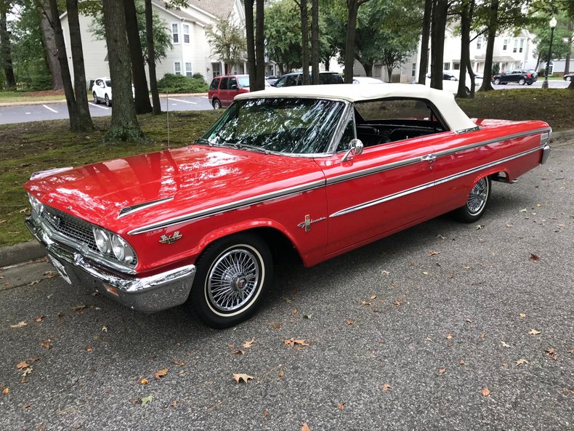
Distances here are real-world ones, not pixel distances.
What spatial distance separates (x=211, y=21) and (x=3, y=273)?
42017 millimetres

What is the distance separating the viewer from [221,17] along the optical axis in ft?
140

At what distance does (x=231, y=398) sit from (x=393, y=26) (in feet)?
66.8

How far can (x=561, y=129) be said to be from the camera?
11.5 m

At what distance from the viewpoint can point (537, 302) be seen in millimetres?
3557

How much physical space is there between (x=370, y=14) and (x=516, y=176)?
37.4 m

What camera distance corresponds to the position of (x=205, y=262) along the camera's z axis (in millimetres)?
3031

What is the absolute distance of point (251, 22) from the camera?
1333 cm

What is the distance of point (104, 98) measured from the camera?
25.9 metres

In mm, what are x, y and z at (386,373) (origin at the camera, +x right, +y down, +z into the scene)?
(604, 958, 2760)

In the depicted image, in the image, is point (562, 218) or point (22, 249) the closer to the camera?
point (22, 249)

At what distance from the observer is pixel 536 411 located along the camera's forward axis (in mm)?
2438

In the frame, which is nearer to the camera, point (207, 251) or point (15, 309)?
point (207, 251)

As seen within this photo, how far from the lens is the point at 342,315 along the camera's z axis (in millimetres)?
3453

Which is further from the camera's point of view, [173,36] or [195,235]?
[173,36]

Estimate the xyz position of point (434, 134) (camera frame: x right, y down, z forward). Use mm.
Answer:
(1533, -836, 4730)

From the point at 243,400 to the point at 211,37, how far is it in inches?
1680

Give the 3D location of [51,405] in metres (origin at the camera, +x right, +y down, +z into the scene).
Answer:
(-1.33, 1.07, 2.57)

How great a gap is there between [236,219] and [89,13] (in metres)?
16.8

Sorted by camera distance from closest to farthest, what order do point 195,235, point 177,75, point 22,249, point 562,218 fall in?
point 195,235 → point 22,249 → point 562,218 → point 177,75

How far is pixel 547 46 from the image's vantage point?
6762 cm

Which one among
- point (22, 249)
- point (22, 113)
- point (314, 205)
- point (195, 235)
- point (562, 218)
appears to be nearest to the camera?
point (195, 235)

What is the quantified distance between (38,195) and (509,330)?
3573mm
